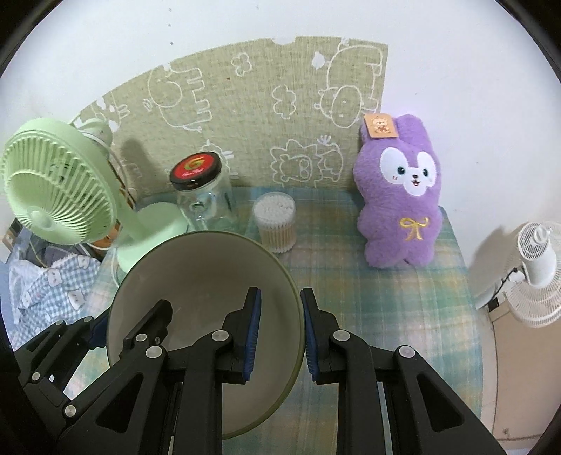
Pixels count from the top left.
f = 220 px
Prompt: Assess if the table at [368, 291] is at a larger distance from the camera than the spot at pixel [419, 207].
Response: yes

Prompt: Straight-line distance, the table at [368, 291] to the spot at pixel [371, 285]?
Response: roughly 0.010m

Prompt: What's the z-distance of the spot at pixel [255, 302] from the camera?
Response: roughly 0.102m

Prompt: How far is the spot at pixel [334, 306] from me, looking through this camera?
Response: roughly 0.268m

